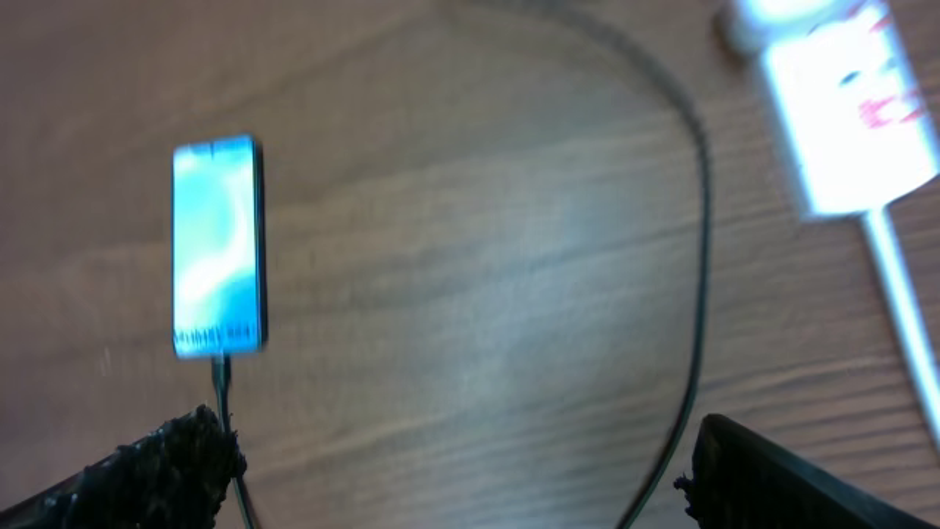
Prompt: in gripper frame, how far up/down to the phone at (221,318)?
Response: The TCP, moving up or down in gripper coordinates to center on the phone at (221,318), needs to go 10.9 centimeters down.

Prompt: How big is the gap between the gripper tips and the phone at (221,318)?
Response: Distance from the claw tips to the phone is estimated at 30.6 centimeters.

